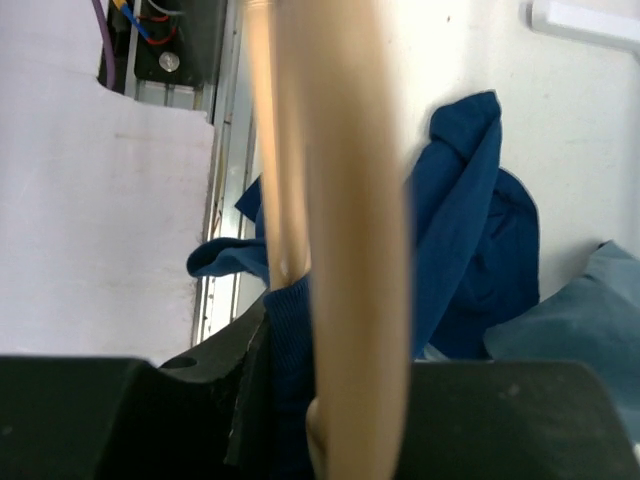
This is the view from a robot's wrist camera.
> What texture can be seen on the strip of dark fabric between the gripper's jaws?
Fine ribbing
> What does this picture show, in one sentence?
A close-up wrist-camera view shows a dark gripper at a piece of navy blue fabric on a white surface, with a blurry tan object in front of the lens.
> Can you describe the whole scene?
A dark gripper reaches in from the bottom edge towards crumpled navy fabric lying on a white surface, with a lighter grey-blue cloth to the right. A blurred tan object runs vertically through the middle of the view. On the left are a pale panel and a metal rail, with some coloured wires near the top.
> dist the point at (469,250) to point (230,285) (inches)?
10.0 inches.
